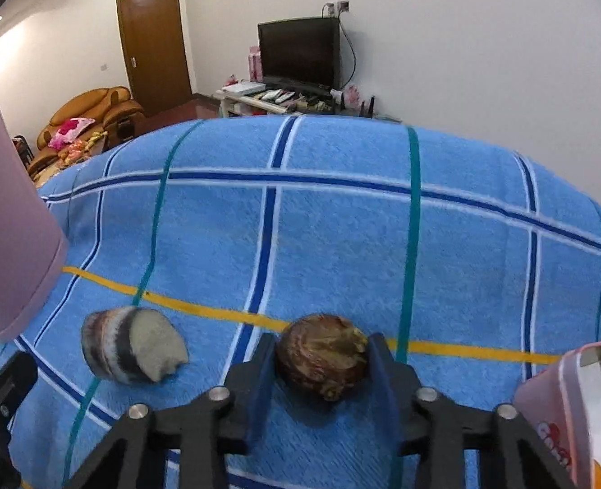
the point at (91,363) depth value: 94 millimeters
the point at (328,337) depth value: 106 millimeters
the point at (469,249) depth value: 127 millimeters
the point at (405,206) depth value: 137 millimeters
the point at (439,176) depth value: 137 millimeters
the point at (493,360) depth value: 108 millimeters
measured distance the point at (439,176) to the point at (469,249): 43 millimeters
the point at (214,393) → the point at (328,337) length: 51 millimeters
